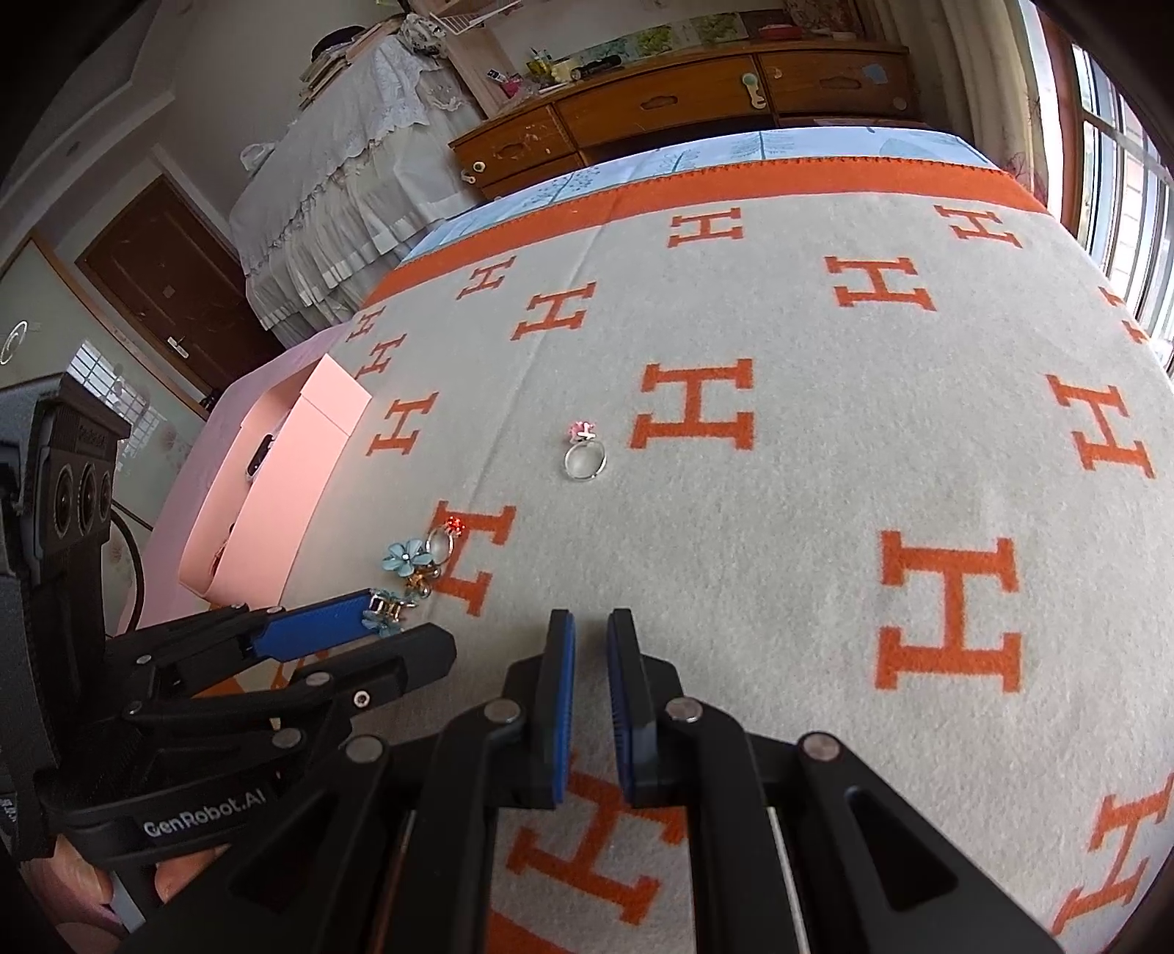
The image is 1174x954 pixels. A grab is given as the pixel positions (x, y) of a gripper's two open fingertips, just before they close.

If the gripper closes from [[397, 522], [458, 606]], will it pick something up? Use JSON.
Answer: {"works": true}

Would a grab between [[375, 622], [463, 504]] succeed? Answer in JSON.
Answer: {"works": false, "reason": "blocked"}

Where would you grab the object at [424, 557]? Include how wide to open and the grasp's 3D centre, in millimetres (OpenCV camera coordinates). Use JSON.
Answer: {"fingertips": [[395, 595], [440, 532]], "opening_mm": 33, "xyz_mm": [-70, 24, 175]}

